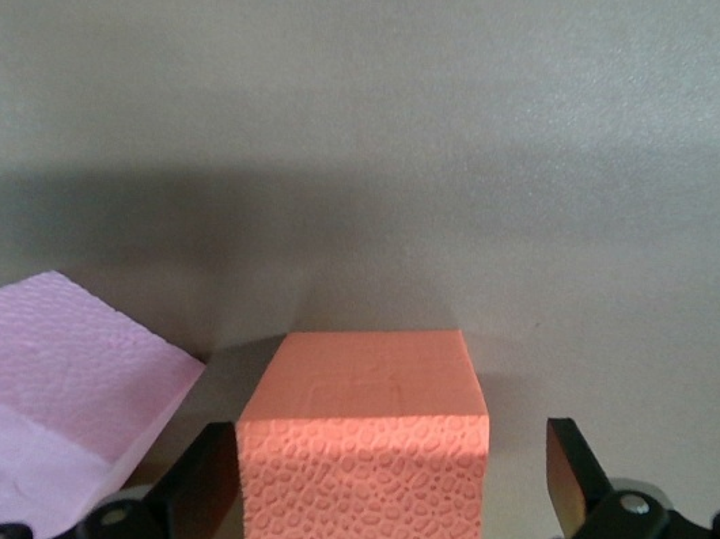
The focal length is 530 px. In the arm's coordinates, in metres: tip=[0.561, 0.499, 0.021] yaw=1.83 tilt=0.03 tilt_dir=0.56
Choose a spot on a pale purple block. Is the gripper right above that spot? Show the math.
Pale purple block: pixel (71, 387)
Spot straight below the gripper: (392, 429)
Offset right in the image ~ -0.082 m
Offset up in the image ~ 0.025 m
Image right, in the arm's axes = (cos(yaw), sin(yaw)) = (cos(1.83), sin(1.83)) = (-0.256, 0.967)
Image up, in the arm's axes = (-sin(yaw), cos(yaw)) = (-0.967, -0.256)
Move = offset right * image right + offset up * image up = -0.082 * (-0.256, 0.967) + 0.025 * (-0.967, -0.256) = (-0.003, -0.086) m
Target = tip + move = (0.561, 0.499) + (-0.003, -0.086) = (0.558, 0.413) m
Distance to move = sqrt((-0.003)**2 + (-0.086)**2) = 0.086 m
Lined up (within 0.02 m)? 0.086 >= 0.02, so no
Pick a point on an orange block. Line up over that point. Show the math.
Orange block: pixel (362, 454)
Spot straight below the gripper: (392, 429)
Offset right in the image ~ -0.006 m
Offset up in the image ~ 0.014 m, ignoring height (the point only appears below the landing spot because of the viewpoint)
Image right, in the arm's axes = (cos(yaw), sin(yaw)) = (cos(1.83), sin(1.83)) = (-0.256, 0.967)
Image up, in the arm's axes = (-sin(yaw), cos(yaw)) = (-0.967, -0.256)
Move = offset right * image right + offset up * image up = -0.006 * (-0.256, 0.967) + 0.014 * (-0.967, -0.256) = (-0.012, -0.009) m
Target = tip + move = (0.561, 0.499) + (-0.012, -0.009) = (0.549, 0.490) m
Distance to move = sqrt((-0.012)**2 + (-0.009)**2) = 0.015 m
Already lined up (within 0.02 m)? 0.015 < 0.02, so yes
